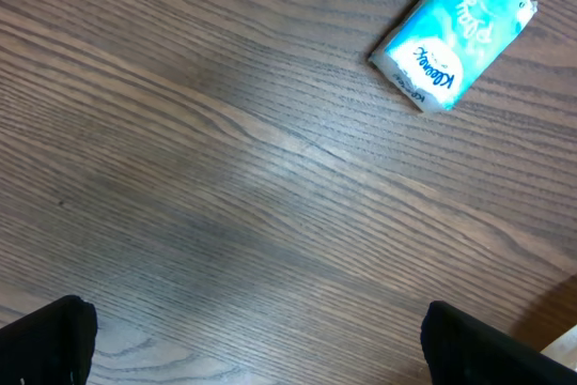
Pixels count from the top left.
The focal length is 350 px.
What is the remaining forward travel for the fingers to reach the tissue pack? Looks like 133 mm.
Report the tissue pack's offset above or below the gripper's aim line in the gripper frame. Roughly 62 mm up.
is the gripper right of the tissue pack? no
